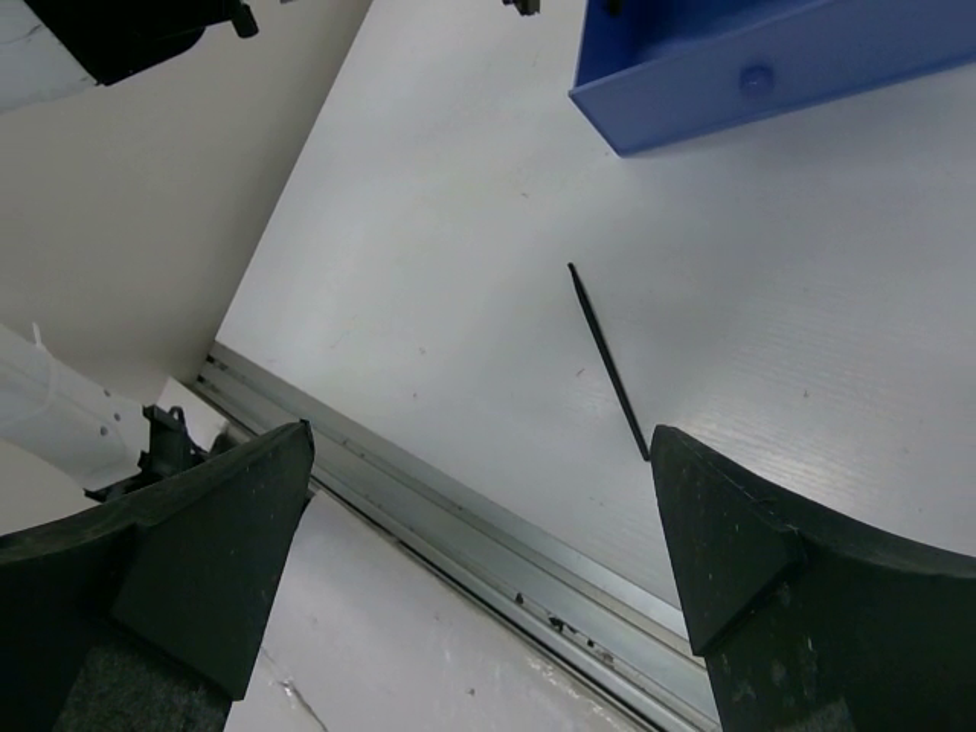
How far is it, along the gripper's heading, from the fingertips to the thin black stick? -> 0.248 m
What left-right shift would put the TCP in line with the thin black stick? -> right 0.060 m
How far does the hand have to reach forward to get level with the blue drawer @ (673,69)? -> 0.292 m
Left or right: where is the blue drawer relative to the jaws? -> right
